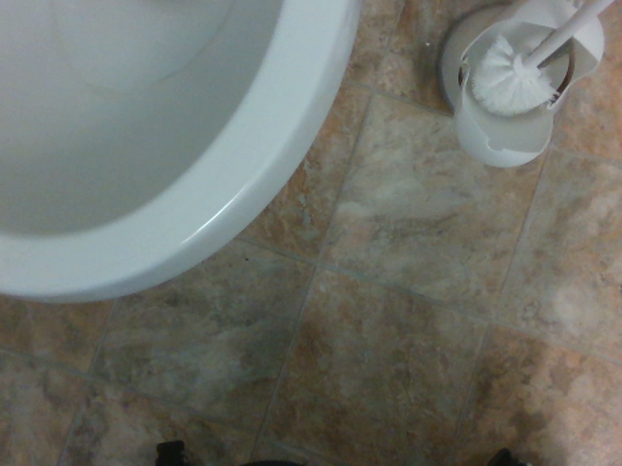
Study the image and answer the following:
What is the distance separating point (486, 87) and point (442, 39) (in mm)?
122

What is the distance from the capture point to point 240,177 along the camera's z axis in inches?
20.37

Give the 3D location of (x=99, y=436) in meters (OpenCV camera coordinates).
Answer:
(-0.230, 0.222, 0.897)

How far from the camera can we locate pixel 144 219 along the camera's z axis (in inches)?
20.52

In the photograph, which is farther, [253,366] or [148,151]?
[253,366]

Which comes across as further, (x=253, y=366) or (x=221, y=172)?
(x=253, y=366)

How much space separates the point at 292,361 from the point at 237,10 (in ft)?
1.306

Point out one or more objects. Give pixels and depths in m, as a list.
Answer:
- floor (399,322): 0.893 m
- toilet (277,133): 0.517 m

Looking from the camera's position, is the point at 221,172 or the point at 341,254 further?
the point at 341,254

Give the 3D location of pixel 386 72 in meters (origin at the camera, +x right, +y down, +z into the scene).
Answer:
(0.081, -0.174, 0.881)

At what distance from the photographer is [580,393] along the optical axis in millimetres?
897

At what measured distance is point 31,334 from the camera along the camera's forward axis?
89.1 centimetres

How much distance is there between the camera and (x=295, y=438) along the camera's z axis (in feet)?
2.946

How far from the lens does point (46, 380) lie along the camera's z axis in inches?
35.18

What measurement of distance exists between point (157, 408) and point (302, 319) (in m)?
0.185

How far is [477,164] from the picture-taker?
88.7 cm

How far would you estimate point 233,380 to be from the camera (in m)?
0.895

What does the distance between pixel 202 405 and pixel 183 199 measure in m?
0.433
